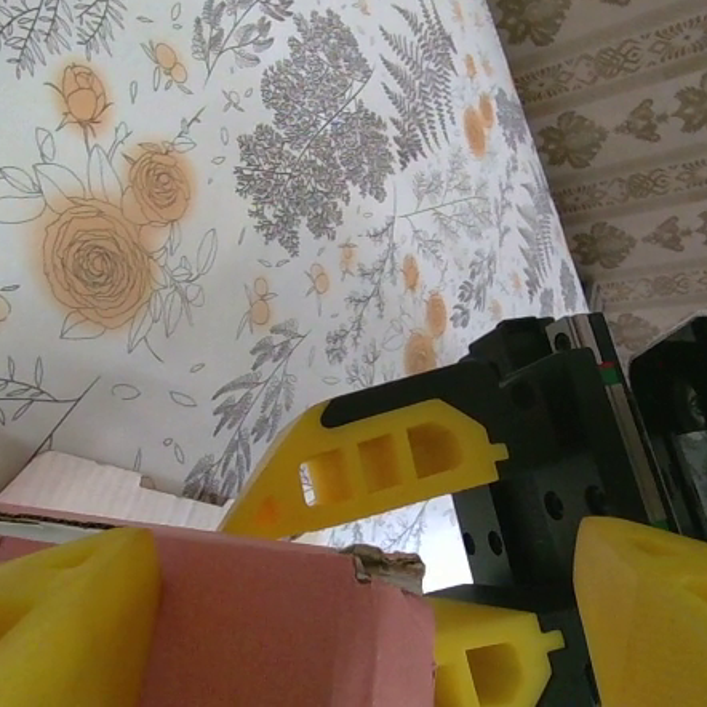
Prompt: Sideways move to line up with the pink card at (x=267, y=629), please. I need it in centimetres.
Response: 1.4cm left.

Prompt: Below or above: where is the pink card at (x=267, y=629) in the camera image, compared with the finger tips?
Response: Below.

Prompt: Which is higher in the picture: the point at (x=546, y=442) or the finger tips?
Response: The point at (x=546, y=442).

